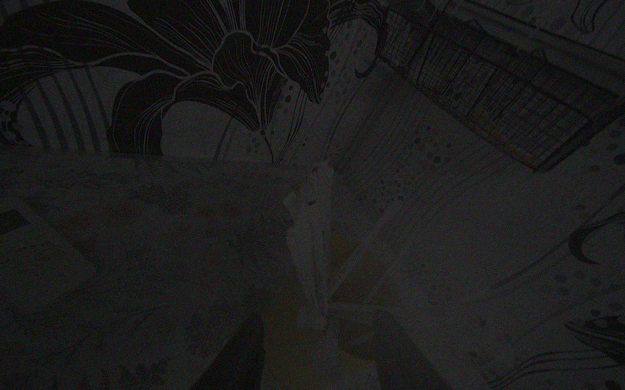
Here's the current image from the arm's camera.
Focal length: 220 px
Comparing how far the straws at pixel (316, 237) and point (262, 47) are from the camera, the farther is point (262, 47).
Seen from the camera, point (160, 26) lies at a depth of 31 cm.
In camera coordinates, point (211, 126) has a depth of 44 cm.
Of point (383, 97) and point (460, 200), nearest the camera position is point (460, 200).
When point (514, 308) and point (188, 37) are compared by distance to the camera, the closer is point (188, 37).
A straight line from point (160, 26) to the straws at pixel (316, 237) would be 36 cm long.
